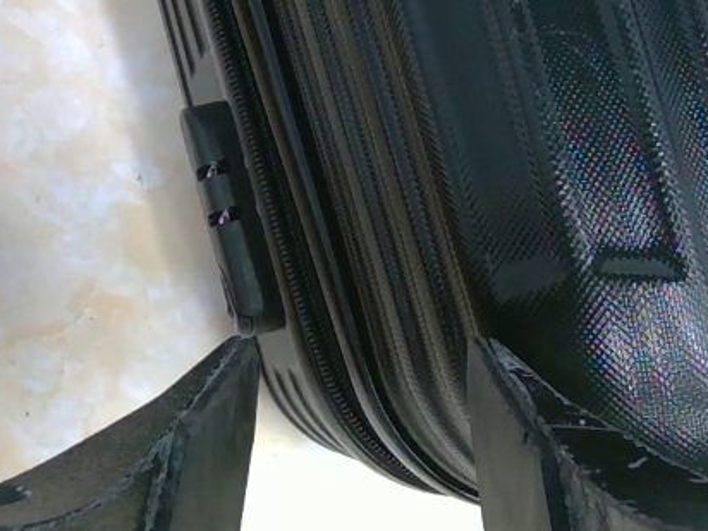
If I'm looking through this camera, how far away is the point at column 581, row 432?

9.6 centimeters

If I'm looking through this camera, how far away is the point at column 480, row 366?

13.4 centimeters

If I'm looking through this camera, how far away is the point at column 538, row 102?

14.0 centimeters

